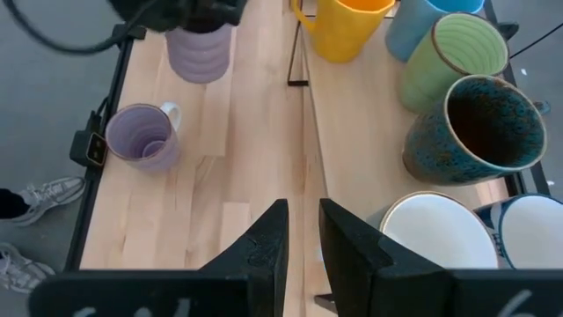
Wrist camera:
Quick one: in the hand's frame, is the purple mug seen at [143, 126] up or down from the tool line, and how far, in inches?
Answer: down 2
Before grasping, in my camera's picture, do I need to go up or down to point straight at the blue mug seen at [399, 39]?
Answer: up
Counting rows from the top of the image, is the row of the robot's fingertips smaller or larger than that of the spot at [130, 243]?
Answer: smaller
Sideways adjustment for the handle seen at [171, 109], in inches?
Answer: left 7
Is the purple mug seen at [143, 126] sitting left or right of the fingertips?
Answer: left
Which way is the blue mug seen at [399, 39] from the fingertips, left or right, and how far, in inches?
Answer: right 6
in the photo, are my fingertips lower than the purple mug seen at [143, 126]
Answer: yes
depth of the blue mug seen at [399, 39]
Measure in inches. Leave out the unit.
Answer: 15
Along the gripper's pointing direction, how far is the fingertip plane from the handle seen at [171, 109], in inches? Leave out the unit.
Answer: 13
